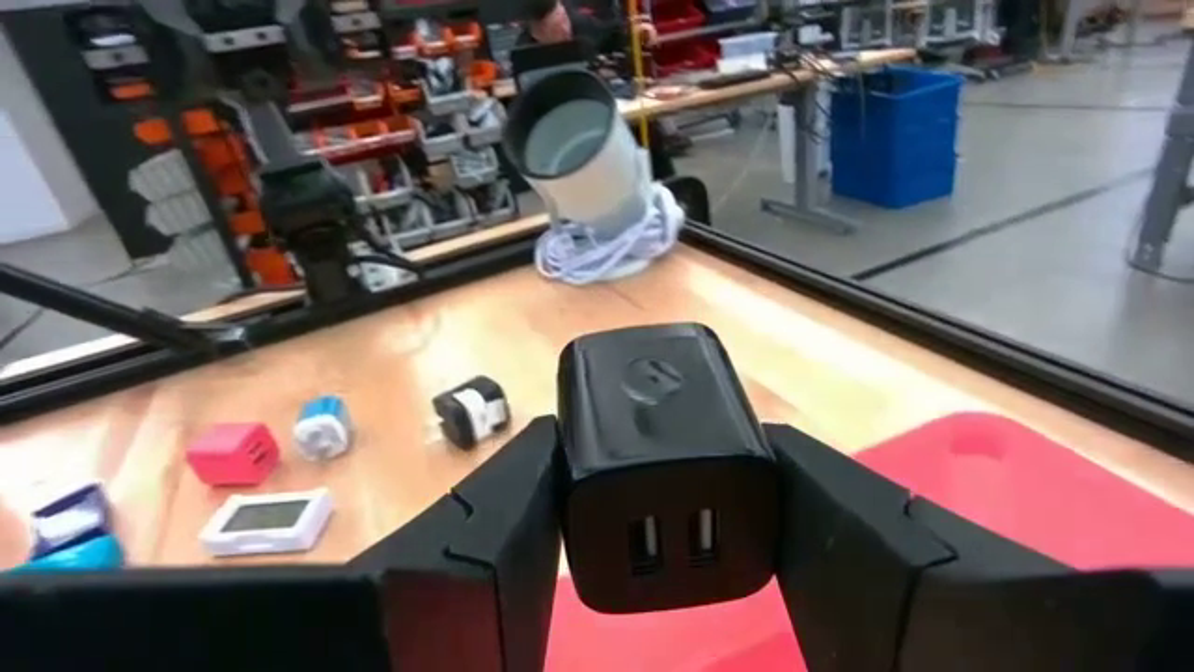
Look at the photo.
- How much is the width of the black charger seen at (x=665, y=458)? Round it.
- 3cm.
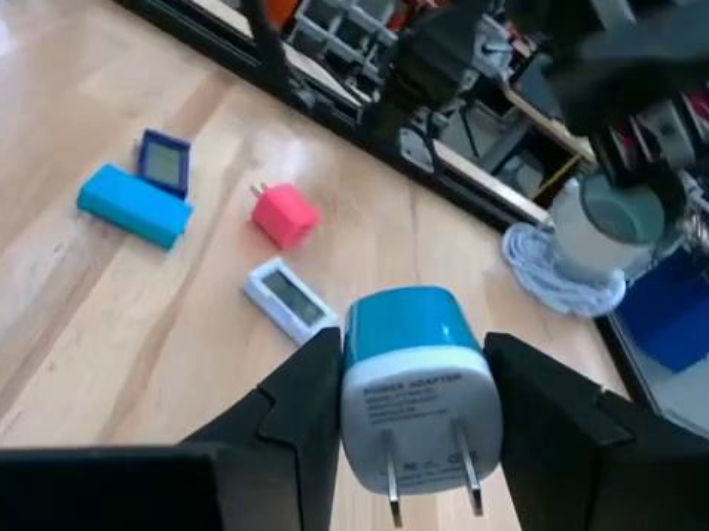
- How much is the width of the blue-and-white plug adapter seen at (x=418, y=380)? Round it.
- 3cm.
